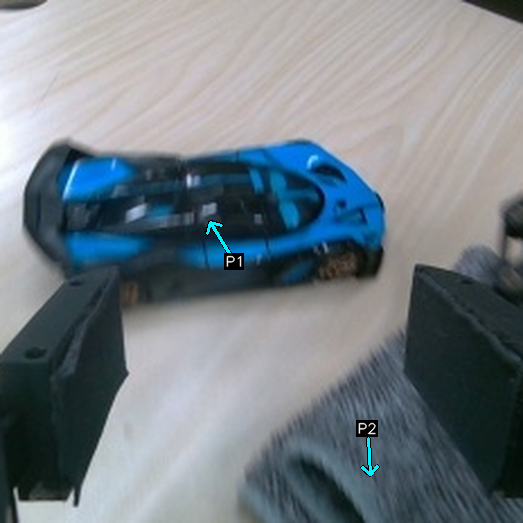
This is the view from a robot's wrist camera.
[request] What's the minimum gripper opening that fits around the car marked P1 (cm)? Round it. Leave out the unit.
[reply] 6
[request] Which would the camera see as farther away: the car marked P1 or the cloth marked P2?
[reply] car
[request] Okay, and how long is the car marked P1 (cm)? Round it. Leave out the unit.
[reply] 15
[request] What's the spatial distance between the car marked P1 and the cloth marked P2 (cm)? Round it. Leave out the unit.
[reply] 11
